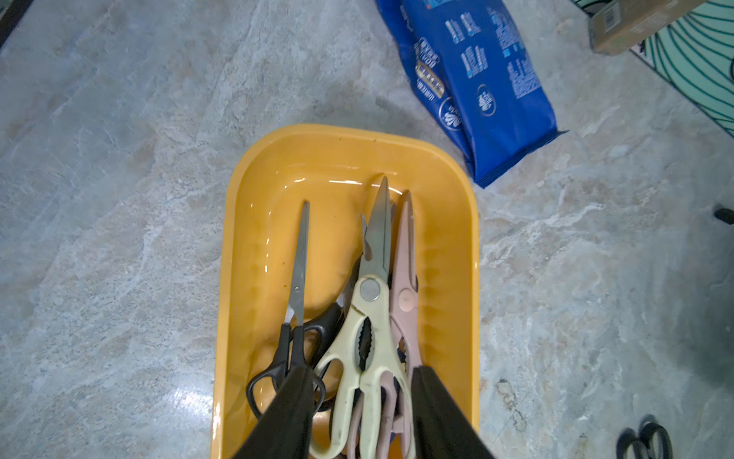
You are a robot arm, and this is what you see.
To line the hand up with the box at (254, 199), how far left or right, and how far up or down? left: 7 centimeters, up: 3 centimeters
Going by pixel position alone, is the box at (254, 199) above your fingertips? yes
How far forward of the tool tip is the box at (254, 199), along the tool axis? approximately 10 centimeters
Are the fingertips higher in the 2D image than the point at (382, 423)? yes
